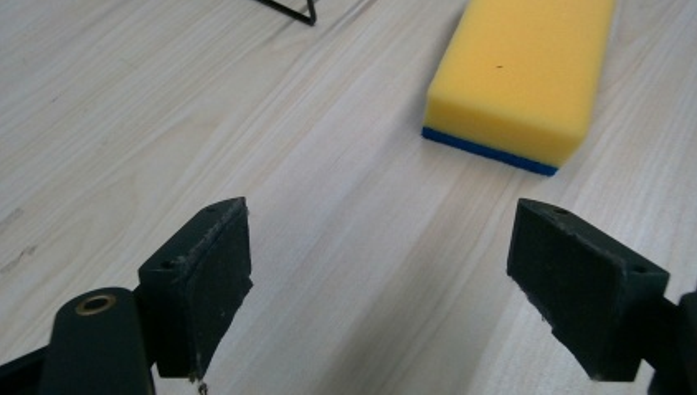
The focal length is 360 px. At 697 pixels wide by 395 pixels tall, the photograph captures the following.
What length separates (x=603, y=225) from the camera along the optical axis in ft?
0.54

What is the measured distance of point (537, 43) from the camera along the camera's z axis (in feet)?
0.56

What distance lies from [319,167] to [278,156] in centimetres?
2.4

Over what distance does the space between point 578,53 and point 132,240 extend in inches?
9.29

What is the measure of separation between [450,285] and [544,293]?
0.07m

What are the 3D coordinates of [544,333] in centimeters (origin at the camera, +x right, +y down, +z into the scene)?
(8.1, 5.6, 14.7)

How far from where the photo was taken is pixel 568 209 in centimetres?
17.0

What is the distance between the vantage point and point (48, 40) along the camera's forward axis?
0.26m

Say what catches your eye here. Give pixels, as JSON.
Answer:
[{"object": "black wire rack", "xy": [298, 17]}]

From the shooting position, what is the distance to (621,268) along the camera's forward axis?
0.211 feet

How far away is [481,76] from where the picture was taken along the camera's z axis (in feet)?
0.54

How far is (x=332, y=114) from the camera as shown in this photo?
20.5 centimetres

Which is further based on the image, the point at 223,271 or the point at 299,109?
the point at 299,109

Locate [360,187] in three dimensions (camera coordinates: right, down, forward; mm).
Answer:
(6, -5, 183)

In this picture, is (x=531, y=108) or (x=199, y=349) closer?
(x=199, y=349)

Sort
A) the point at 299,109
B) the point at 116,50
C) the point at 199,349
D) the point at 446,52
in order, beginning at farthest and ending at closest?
1. the point at 116,50
2. the point at 299,109
3. the point at 446,52
4. the point at 199,349

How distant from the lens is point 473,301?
0.507 feet

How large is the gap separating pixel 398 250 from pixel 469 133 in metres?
0.07
